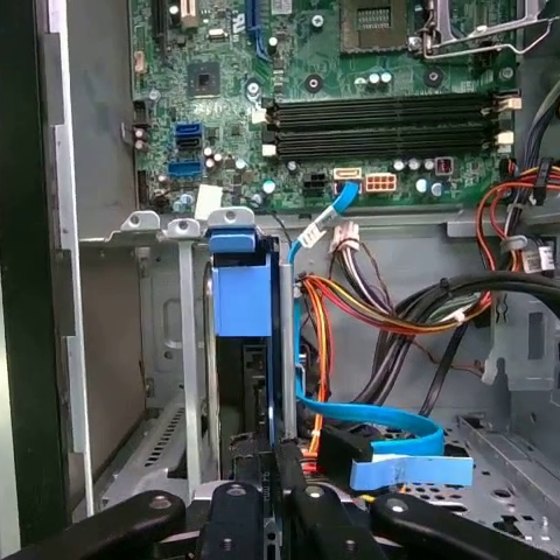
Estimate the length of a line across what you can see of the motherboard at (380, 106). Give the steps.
Real span: about 23.6 cm
Edge pixels: (134, 106), (518, 106)
Apparent span = 518 - 134 = 384 px
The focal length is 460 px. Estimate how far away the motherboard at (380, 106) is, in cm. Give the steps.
Depth = focal length * real span / apparent span = 460 * 23.6 / 384 = 28.3 cm
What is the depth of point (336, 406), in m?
0.22
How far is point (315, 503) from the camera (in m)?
0.11
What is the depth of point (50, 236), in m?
0.16
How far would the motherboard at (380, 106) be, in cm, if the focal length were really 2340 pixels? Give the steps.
Depth = focal length * real span / apparent span = 2340 * 23.6 / 384 = 143.8 cm
